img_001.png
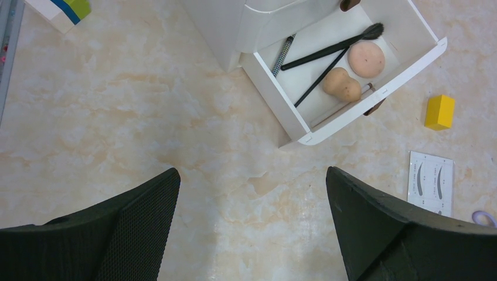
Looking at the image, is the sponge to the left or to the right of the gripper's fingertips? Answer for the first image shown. right
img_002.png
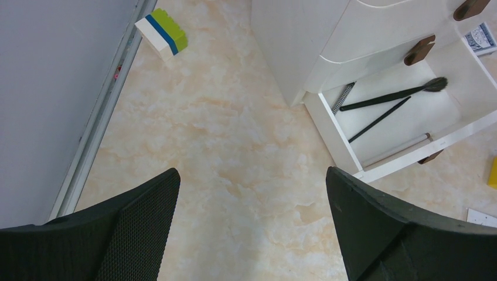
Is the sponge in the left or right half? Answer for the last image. left
